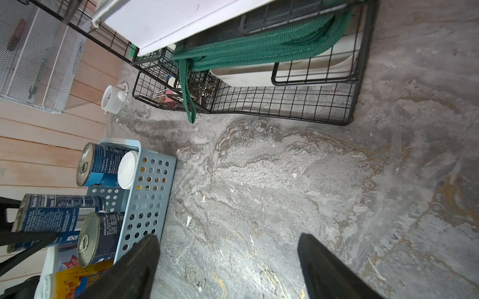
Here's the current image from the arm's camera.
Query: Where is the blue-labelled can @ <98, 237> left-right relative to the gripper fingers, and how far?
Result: Should be 0.201 m left.
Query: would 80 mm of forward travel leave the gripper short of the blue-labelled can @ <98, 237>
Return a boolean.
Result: True
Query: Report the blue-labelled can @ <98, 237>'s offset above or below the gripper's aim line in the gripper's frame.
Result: It's 0.141 m down.
